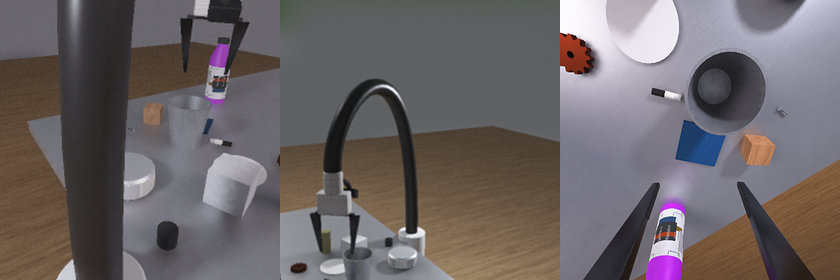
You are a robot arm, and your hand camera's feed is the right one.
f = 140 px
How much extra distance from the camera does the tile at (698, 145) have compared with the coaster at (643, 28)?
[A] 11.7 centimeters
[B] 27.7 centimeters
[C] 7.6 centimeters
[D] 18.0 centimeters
[C] 7.6 centimeters
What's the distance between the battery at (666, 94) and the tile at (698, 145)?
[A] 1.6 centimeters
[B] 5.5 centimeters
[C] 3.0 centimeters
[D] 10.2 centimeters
[D] 10.2 centimeters
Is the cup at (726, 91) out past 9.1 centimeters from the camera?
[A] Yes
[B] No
[A] Yes
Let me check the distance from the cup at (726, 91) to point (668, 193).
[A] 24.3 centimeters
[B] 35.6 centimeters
[A] 24.3 centimeters
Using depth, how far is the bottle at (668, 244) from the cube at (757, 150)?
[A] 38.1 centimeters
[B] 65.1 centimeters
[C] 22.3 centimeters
[C] 22.3 centimeters
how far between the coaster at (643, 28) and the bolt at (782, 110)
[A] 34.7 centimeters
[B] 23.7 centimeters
[B] 23.7 centimeters
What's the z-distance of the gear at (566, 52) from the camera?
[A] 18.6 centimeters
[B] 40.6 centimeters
[A] 18.6 centimeters
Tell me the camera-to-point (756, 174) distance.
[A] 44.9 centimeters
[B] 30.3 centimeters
[B] 30.3 centimeters
